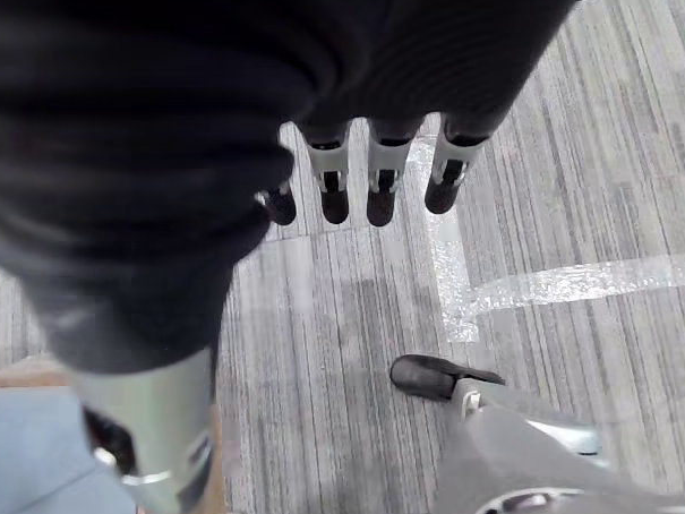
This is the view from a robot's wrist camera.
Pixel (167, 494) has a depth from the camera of 3.6 in.
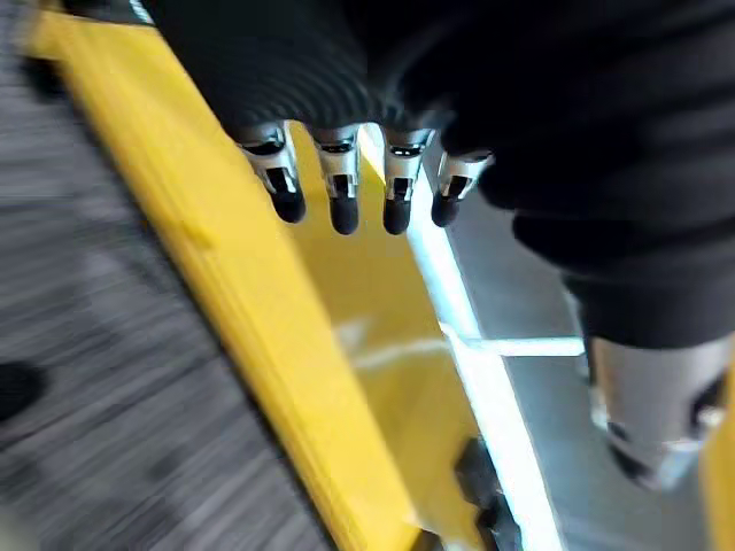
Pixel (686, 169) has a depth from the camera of 2.6 in.
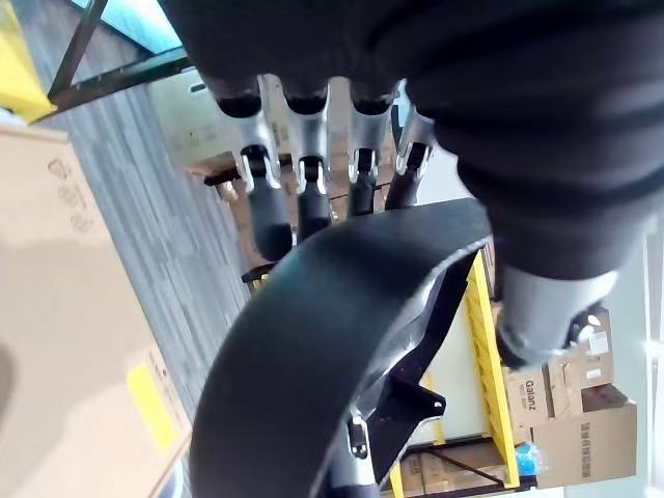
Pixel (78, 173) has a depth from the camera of 14.6 in.
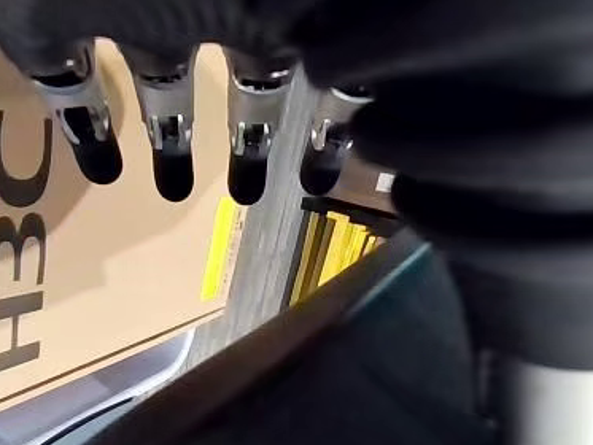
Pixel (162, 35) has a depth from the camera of 3.3 in.
